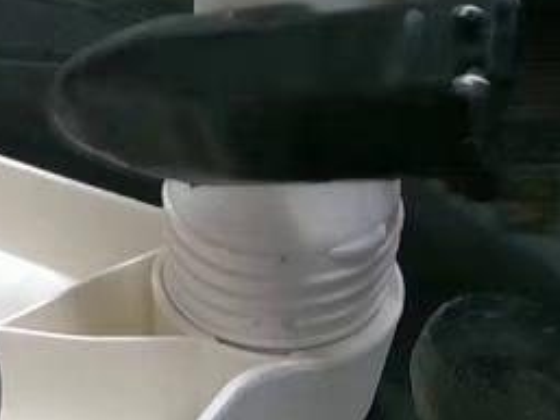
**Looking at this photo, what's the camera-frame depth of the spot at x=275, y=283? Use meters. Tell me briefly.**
About 0.177 m from the camera.

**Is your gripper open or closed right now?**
I can't tell from this view, because the position of my fingers relative to each other isn't clear.

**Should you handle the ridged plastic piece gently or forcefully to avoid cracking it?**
Gently

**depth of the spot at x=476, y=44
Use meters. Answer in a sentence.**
It's 0.127 m away.

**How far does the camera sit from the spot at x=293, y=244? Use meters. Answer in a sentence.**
It's 0.174 m away.

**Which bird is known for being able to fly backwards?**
The hummingbird is known for being able to fly backwards.

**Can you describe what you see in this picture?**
A long dark piece with a rounded end, possibly a gripper finger, extends in front of a white ridged cylinder set in a pale plastic part, with a dark background and a dark rounded object at the lower right.

